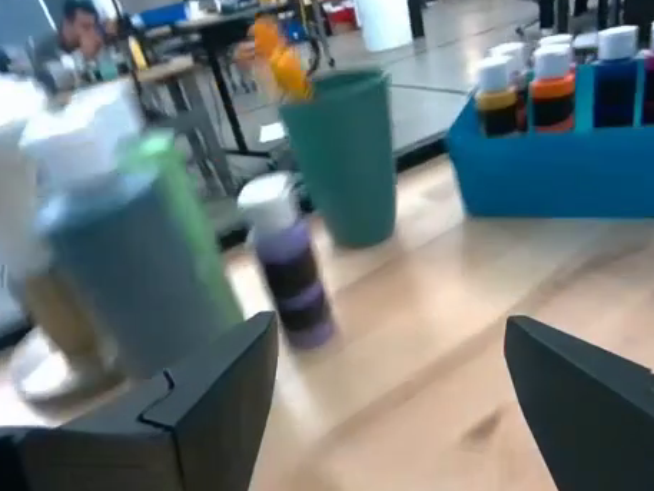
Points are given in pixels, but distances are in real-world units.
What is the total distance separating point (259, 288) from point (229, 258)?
0.07m

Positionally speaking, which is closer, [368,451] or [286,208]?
[368,451]

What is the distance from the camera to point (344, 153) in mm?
320

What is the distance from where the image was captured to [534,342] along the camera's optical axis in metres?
0.09

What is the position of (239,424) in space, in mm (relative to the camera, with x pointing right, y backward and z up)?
(-15, -82, -31)

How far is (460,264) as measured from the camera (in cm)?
32.1

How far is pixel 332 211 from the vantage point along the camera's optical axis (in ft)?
1.14

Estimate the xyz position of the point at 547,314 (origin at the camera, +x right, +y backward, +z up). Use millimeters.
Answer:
(126, -258, -39)

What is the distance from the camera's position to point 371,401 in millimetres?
236

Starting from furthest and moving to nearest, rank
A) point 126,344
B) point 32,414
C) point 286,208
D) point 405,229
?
point 405,229
point 32,414
point 286,208
point 126,344

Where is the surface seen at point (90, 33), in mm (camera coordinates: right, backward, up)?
(-1292, -2606, 1162)

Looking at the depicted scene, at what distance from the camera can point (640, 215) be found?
12.07 inches

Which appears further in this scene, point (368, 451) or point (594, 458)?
point (368, 451)

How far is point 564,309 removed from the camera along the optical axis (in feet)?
0.85

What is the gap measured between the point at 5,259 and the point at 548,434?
295 millimetres

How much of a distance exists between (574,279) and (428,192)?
178 mm

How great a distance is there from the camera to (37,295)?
28.2 cm

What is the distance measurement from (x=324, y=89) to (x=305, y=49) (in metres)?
3.14

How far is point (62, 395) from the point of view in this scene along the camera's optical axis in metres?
0.28

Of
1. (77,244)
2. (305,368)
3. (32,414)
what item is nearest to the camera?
(77,244)

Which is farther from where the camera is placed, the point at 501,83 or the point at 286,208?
the point at 501,83

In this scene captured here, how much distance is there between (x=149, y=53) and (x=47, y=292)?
9.355 ft

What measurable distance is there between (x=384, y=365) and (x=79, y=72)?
2.88m
